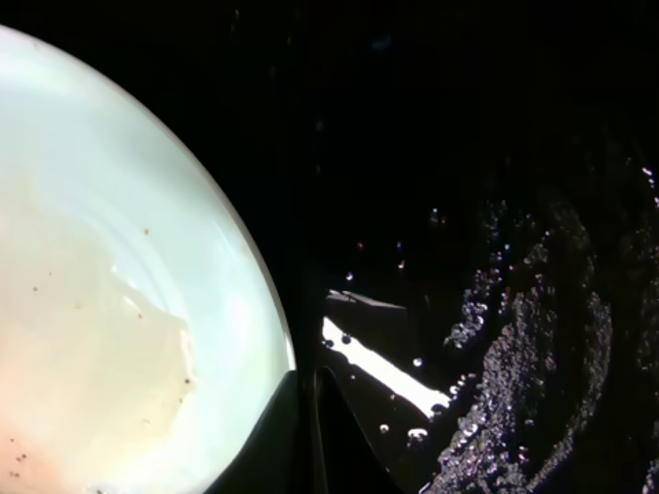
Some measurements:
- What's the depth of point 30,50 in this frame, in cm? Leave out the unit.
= 10.4
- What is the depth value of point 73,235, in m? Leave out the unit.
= 0.123
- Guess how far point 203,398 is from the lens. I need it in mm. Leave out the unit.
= 131
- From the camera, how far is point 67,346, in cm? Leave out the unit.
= 13.3
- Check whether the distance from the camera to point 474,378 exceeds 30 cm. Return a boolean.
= False
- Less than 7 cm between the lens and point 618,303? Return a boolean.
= False
